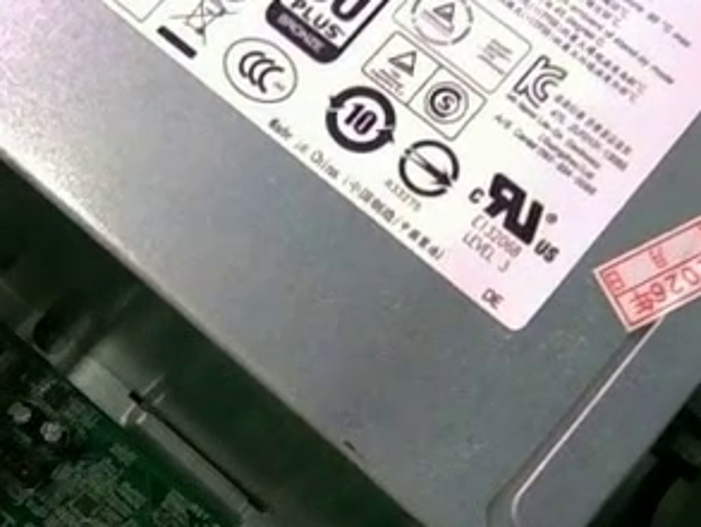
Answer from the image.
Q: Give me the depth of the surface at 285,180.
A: 9.4 centimeters from the camera.
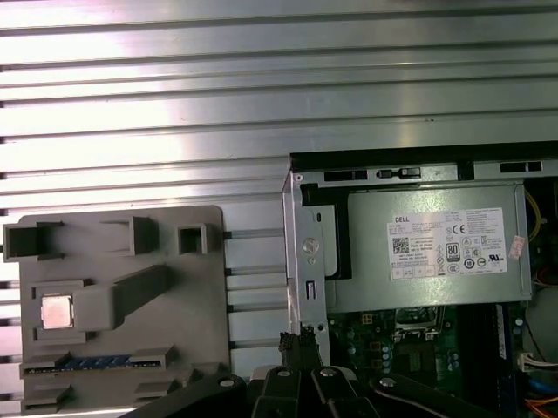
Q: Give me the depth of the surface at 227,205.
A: 37.9 centimeters from the camera.
